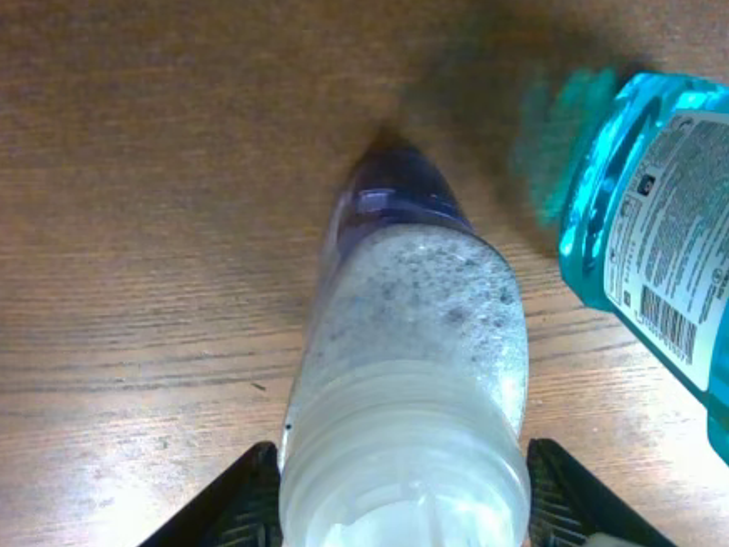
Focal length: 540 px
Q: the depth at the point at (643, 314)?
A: 13.4 cm from the camera.
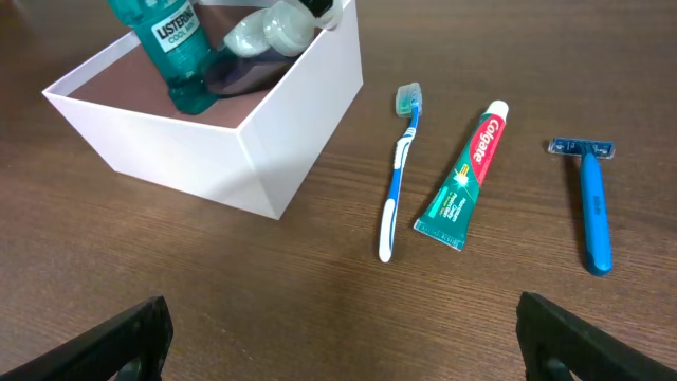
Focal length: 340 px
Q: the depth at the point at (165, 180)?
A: 30.0 cm from the camera.
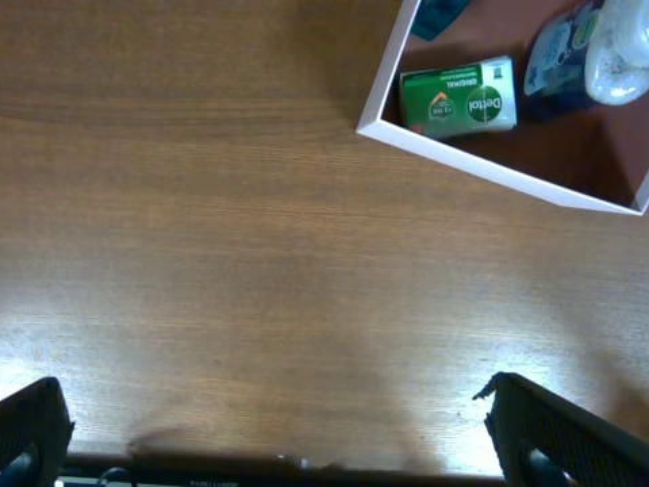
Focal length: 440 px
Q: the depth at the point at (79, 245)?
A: 38.0 cm from the camera.
